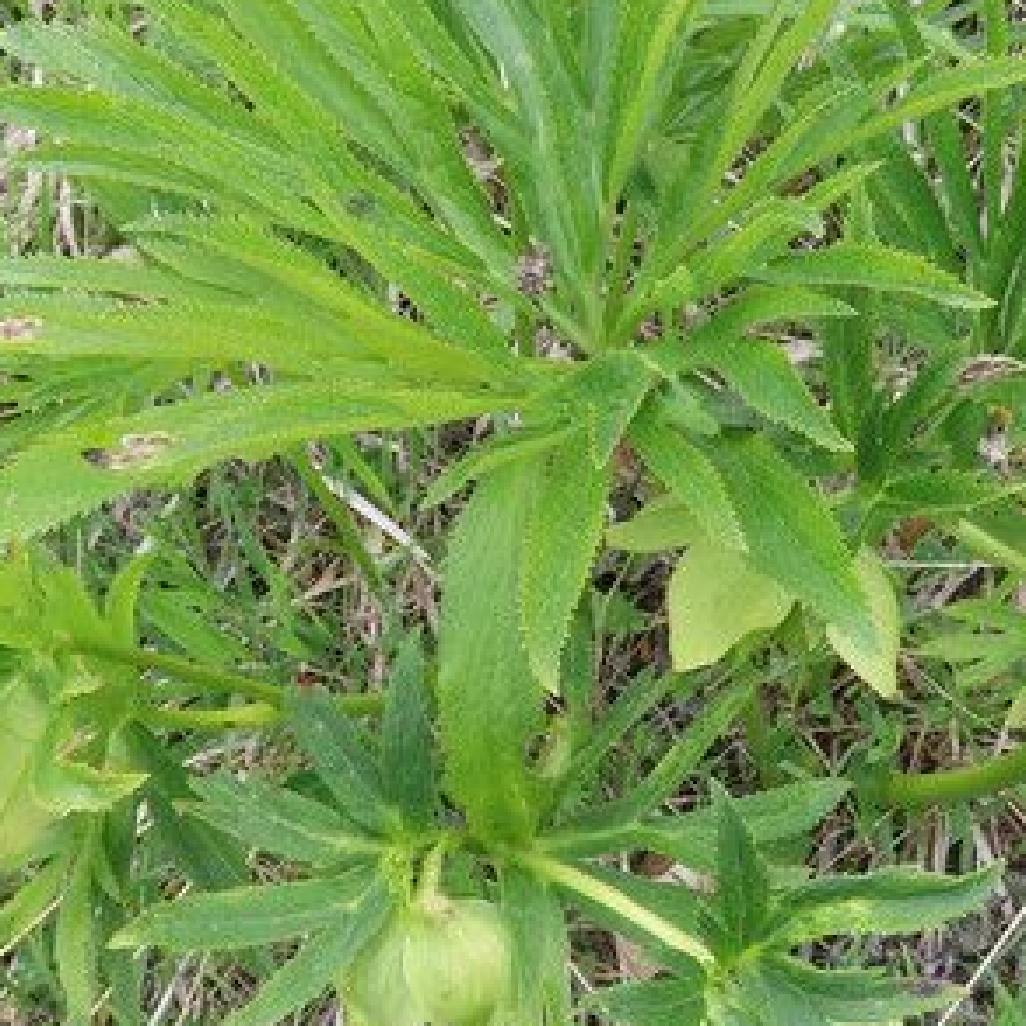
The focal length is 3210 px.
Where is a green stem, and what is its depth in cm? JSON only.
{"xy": [229, 688], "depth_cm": 57.5}
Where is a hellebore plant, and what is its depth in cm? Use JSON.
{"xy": [646, 460], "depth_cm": 54.9}
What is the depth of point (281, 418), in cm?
52.2
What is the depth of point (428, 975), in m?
0.527
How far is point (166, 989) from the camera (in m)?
0.691
